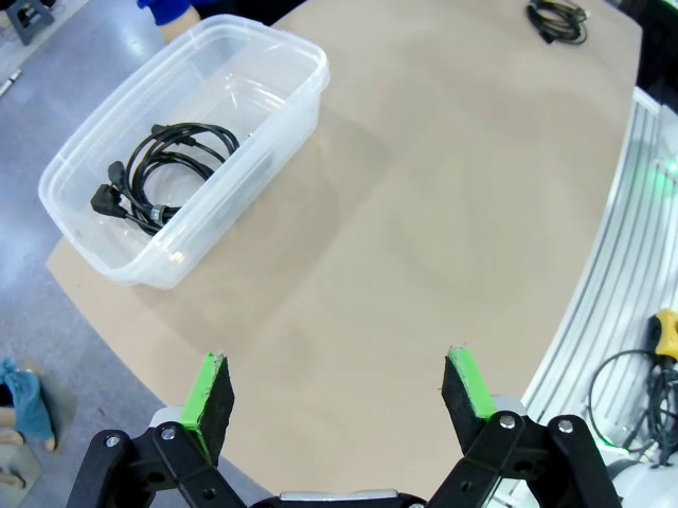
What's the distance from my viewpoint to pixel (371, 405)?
37.6 centimetres
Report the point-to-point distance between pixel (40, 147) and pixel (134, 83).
193.2 centimetres
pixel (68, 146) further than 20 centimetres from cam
Yep
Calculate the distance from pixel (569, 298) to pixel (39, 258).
195.2 centimetres
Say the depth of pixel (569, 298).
40.5 centimetres
